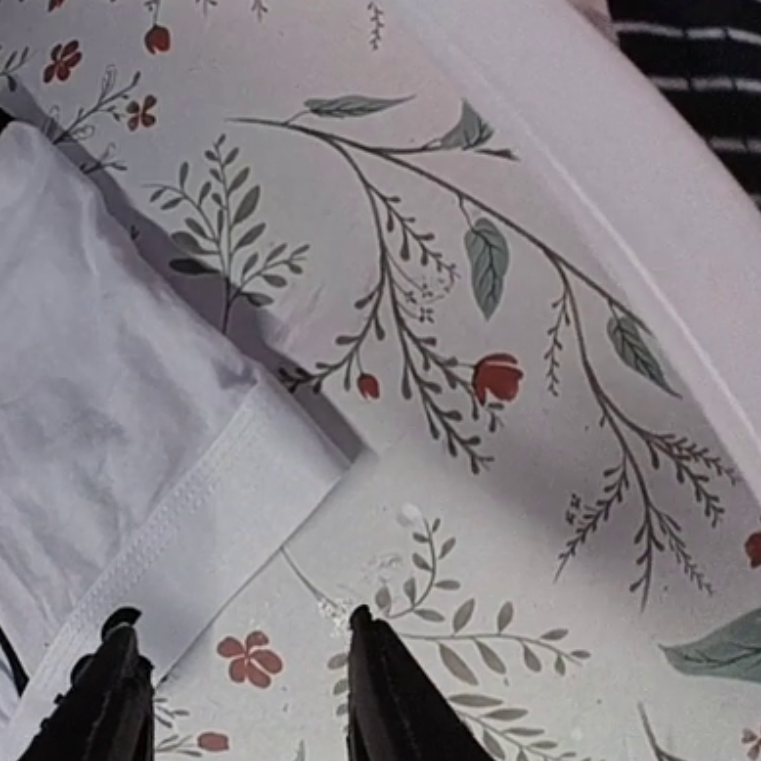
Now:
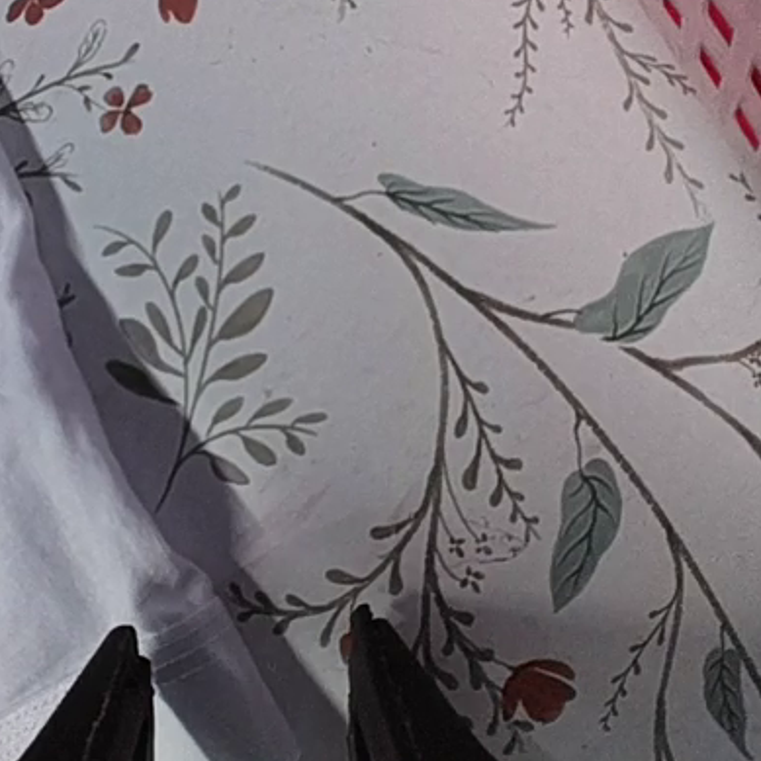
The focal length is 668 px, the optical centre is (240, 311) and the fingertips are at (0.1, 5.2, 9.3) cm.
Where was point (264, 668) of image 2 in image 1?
[316, 418]
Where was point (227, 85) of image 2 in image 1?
[202, 79]
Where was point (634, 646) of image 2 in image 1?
[550, 330]
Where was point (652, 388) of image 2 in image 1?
[500, 167]
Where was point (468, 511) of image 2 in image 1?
[410, 273]
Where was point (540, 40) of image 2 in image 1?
out of view
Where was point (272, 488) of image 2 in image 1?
[288, 299]
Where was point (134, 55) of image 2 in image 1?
[138, 79]
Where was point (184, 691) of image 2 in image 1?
[265, 444]
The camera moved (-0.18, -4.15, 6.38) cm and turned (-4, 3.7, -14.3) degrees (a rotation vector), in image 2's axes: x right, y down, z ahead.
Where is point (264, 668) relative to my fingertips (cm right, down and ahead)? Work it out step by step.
Match in image 1: (316, 418)
Lens distortion: too large to triangulate
Estimated depth ≈ 10.0 cm
Right of the camera ≈ 0.4 cm
Down from the camera ≈ 5.9 cm
Offset = (right, down, depth) − fingertips = (0.4, 5.9, 10.0) − (0.1, 5.2, 9.3) = (0.3, 0.7, 0.7) cm
Between the fingers? yes
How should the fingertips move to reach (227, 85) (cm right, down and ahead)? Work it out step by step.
Match in image 1: (202, 79)
Lens distortion: too large to triangulate
Estimated depth ≈ 12.1 cm
Right of the camera ≈ -0.2 cm
Down from the camera ≈ -4.3 cm
Offset = (right, down, depth) − fingertips = (-0.2, -4.3, 12.1) − (0.1, 5.2, 9.3) = (-0.3, -9.5, 2.8) cm
Between the fingers? no
